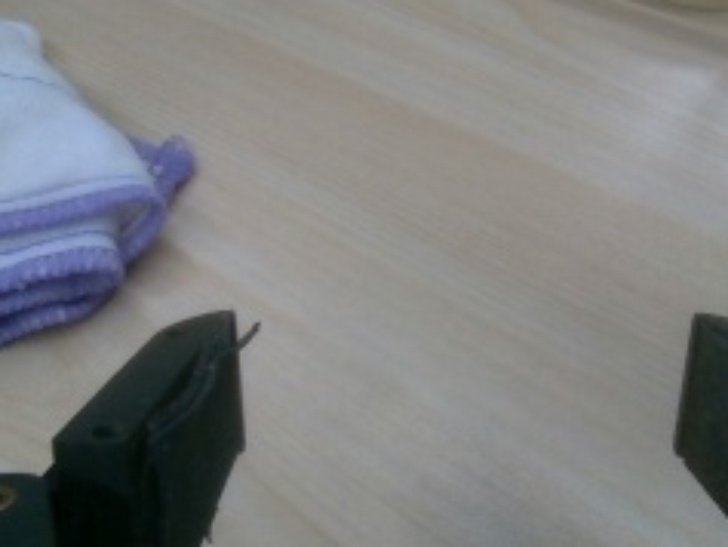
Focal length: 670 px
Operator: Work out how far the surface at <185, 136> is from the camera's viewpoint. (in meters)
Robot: I'd estimate 0.209 meters.
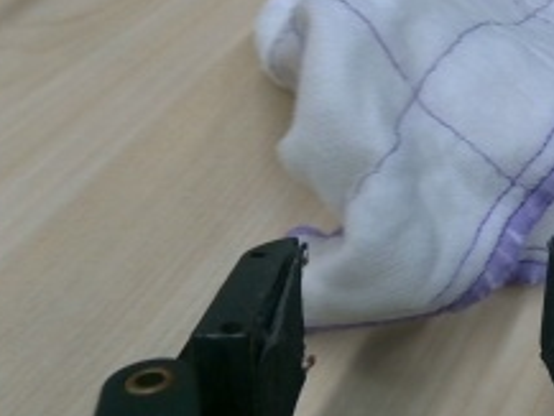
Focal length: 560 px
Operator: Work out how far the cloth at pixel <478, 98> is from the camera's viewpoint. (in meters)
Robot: I'd estimate 0.147 meters.
